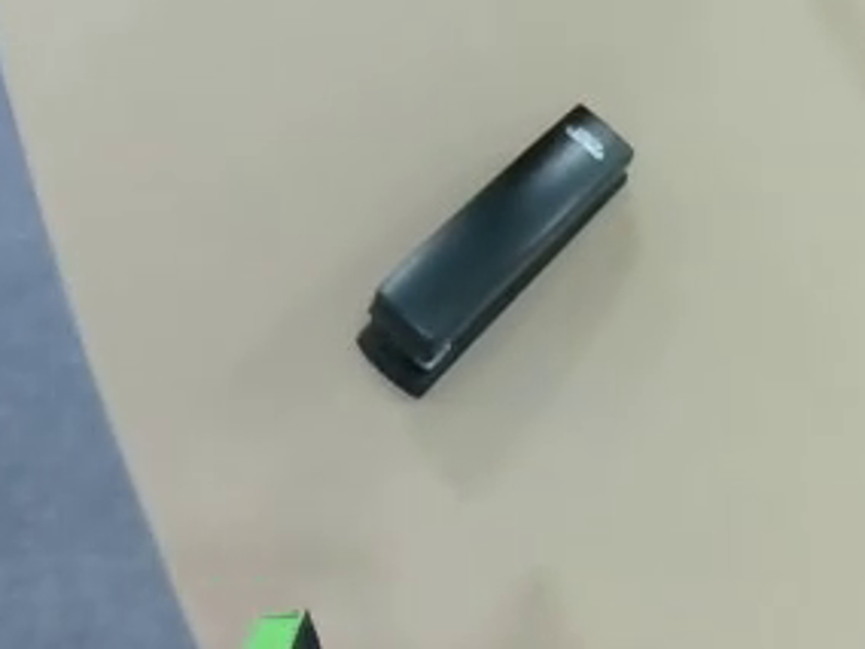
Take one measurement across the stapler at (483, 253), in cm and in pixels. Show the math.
Real span ≈ 12.1 cm
Edge pixels: (375, 367), (609, 122)
Apparent span = √((609 − 375)² + (367 − 122)²) = 339 px
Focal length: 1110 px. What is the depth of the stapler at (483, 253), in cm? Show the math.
Depth = focal length × real span / apparent span = 1110 × 12.1 / 339 = 39.6 cm
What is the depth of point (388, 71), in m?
0.43
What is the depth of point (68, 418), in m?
1.27
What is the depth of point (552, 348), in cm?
41.4
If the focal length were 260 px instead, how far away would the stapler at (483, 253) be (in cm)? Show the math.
Depth = focal length × real span / apparent span = 260 × 12.1 / 339 = 9.3 cm
